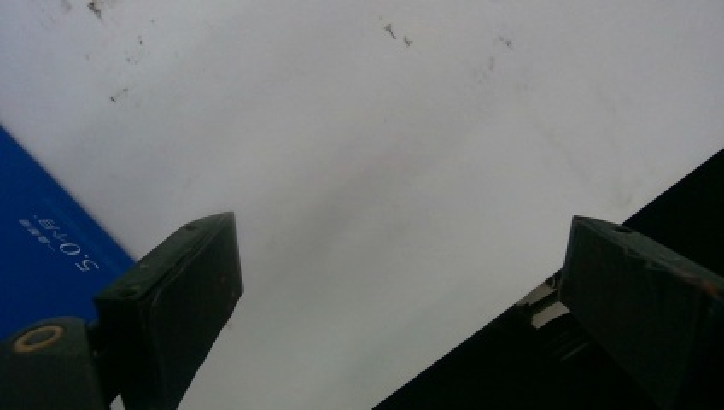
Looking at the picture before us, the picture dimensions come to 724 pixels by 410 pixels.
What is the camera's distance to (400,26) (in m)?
0.190

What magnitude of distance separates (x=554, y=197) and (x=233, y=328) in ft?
0.650

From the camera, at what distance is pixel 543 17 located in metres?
0.196

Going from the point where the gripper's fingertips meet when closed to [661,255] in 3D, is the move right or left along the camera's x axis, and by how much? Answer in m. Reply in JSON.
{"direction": "right", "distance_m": 0.048}

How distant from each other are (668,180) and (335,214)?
0.199 m

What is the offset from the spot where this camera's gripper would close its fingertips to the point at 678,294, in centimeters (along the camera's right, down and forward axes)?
(4.4, 0.8, -5.1)

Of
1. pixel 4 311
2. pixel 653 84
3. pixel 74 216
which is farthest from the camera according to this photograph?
pixel 653 84

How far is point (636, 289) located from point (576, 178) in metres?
0.162

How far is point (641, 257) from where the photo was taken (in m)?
0.071

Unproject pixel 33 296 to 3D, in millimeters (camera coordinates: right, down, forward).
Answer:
(-142, 39, 159)

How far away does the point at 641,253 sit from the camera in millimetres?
72

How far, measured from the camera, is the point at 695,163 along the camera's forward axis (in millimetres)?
219

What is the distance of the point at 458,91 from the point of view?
0.650 ft

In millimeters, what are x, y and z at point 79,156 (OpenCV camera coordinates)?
(-141, -25, 183)

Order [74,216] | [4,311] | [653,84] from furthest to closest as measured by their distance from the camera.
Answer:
1. [653,84]
2. [74,216]
3. [4,311]

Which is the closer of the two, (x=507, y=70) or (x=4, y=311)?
(x=4, y=311)

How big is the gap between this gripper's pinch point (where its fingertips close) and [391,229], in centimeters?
9.4

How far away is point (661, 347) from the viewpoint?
0.066 metres

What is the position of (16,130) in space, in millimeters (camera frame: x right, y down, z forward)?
(-168, -37, 178)

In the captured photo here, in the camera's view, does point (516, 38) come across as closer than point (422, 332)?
Yes

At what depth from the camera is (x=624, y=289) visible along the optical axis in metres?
0.075

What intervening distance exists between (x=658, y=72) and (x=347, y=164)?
0.184 metres

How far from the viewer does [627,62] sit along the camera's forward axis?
0.206 meters

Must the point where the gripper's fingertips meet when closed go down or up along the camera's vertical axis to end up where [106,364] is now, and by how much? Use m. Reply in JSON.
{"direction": "down", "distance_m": 0.018}

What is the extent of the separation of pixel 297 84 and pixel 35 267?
143mm

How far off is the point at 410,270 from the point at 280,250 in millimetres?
74
